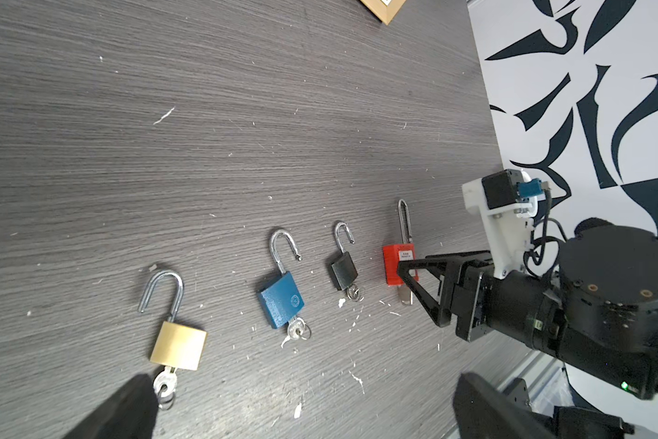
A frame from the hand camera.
Q1. Suppose a radar at the camera lens pinged once. Would the echo off the brass padlock at column 178, row 349 arrive after the echo off the red lock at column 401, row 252?
A1. no

Q2. If I exchange the positions of the blue padlock at column 280, row 296 and the red lock, which way does the blue padlock at column 280, row 296 travel in this photo, right or left?
A2. right

Q3. Would the red lock have to move leftward in the image to sit directly above or below the brass padlock at column 178, row 349?
A3. yes

Q4. Suppose the picture is reflected across a vertical line. Would the small black padlock at column 345, row 273 then sit to the left or right of the brass padlock at column 178, row 349?
A4. left

Q5. Suppose a lens blur is added that grows stronger with distance from the camera. Which of the brass padlock at column 178, row 349 or the red lock would be more blurred?
A5. the red lock

